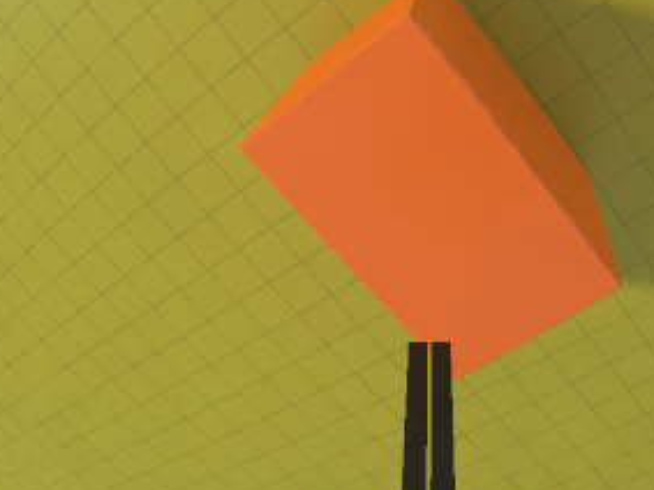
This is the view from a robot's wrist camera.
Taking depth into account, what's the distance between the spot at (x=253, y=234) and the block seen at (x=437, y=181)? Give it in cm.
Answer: Approximately 11.8 centimeters.
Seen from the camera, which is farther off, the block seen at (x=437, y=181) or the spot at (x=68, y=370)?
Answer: The spot at (x=68, y=370).
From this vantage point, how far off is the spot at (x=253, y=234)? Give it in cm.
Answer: Approximately 26.4 centimeters.
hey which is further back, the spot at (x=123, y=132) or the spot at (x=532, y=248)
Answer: The spot at (x=123, y=132).
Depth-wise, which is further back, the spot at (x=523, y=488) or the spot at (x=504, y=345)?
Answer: The spot at (x=523, y=488).
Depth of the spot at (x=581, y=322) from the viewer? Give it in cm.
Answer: Approximately 25.5 centimeters.
